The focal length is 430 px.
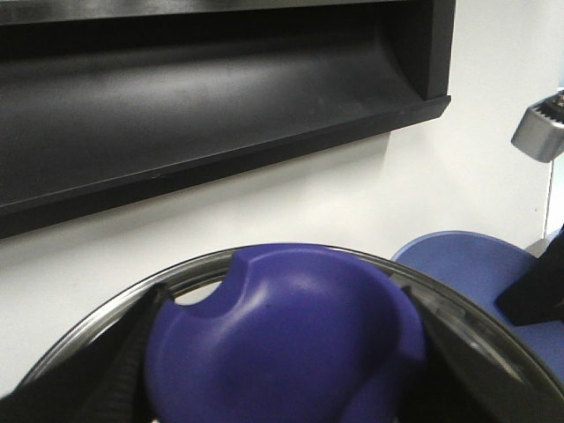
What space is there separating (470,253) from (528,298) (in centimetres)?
4.6

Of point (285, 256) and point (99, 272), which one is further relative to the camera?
point (99, 272)

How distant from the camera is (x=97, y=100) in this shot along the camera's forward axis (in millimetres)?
312

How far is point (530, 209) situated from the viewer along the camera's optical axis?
766mm

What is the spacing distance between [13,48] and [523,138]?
12.52 inches

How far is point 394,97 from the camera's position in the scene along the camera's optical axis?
1.449 feet

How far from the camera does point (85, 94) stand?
30.9 centimetres

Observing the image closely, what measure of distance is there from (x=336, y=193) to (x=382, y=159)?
8.0 centimetres

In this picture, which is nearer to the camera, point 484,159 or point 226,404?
point 226,404

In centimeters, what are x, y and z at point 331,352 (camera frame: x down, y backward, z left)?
(3.4, -9.4, -1.1)

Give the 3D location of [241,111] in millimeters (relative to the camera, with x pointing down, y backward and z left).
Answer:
(-70, -367, 35)

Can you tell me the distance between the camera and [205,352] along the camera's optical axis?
8.9cm

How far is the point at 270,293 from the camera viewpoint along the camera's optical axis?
0.330 ft

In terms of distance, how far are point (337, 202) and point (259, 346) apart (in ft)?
1.350

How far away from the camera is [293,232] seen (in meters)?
0.470

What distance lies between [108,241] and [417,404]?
1.059 ft

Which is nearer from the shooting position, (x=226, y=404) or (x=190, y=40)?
(x=226, y=404)

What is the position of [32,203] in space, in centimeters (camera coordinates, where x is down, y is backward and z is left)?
(0.6, -27.0, 15.4)

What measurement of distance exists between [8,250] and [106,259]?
0.069m

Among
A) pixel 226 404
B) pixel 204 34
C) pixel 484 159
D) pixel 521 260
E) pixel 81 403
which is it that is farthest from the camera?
pixel 484 159

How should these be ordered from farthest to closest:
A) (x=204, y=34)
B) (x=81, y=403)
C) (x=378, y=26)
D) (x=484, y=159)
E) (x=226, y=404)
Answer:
(x=484, y=159), (x=378, y=26), (x=204, y=34), (x=226, y=404), (x=81, y=403)

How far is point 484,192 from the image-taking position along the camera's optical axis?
66.7cm

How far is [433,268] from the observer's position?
288 mm
